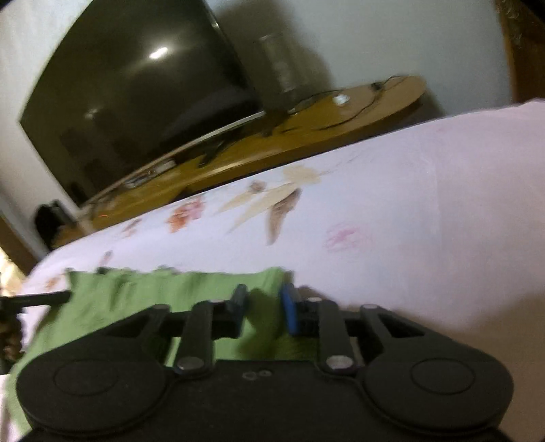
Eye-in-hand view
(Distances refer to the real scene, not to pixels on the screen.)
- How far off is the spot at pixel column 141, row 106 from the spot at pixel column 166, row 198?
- about 0.352 m
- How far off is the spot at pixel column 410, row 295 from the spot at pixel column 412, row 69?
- about 0.959 m
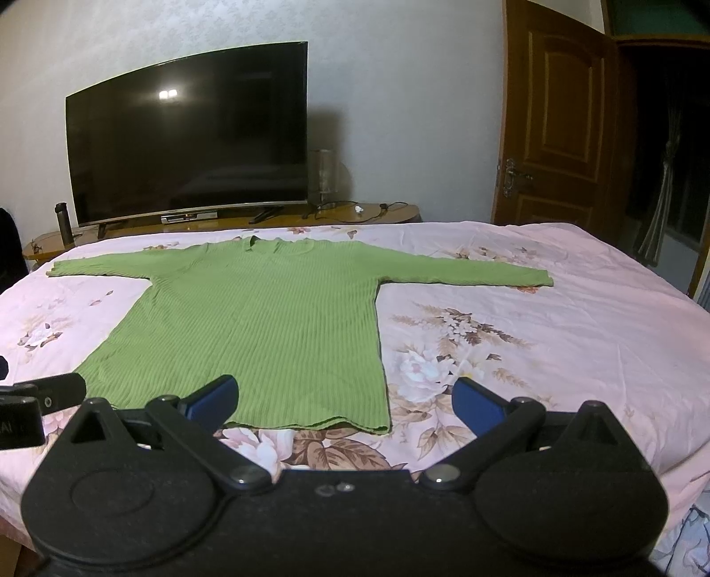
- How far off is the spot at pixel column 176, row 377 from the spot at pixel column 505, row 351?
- about 0.420 m
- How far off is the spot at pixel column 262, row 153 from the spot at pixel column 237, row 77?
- about 0.345 m
